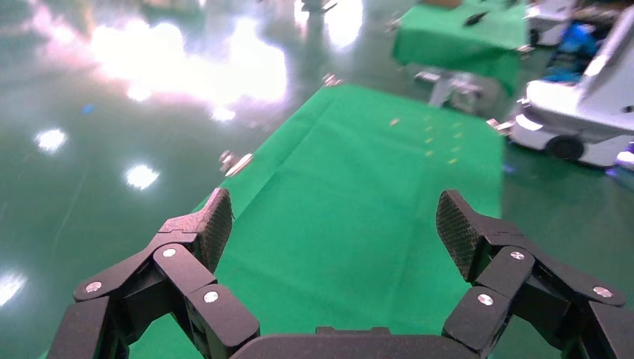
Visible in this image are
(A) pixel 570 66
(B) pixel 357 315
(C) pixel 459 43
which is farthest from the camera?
(A) pixel 570 66

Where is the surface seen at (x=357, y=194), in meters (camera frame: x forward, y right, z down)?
(0.720, 0.088, 0.023)

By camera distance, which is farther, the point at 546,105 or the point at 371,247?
the point at 546,105

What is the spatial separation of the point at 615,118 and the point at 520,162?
0.472 m

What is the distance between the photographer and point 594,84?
166.5cm

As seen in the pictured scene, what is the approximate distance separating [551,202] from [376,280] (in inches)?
61.09

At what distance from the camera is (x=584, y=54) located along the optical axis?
2885mm

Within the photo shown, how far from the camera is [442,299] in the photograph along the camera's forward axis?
0.553 m

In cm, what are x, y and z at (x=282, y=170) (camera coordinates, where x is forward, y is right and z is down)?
(74.6, -8.0, -3.1)

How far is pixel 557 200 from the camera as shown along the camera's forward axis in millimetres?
1676

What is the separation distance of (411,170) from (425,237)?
0.208m

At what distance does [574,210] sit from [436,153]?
1.261m

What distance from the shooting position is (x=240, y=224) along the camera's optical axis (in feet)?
2.033

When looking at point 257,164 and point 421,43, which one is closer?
point 257,164

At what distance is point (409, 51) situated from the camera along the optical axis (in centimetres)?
152.9

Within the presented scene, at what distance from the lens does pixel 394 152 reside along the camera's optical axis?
85.1cm

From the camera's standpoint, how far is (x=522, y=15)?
182.5cm

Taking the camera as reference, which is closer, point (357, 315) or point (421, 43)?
point (357, 315)

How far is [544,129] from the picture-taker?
1.835m

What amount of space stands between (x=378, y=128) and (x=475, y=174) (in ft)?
0.929

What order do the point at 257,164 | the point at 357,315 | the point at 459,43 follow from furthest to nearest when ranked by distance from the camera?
the point at 459,43 → the point at 257,164 → the point at 357,315

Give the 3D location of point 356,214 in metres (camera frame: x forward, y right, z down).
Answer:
(0.677, 0.081, 0.064)

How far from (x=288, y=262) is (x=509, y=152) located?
1862 mm
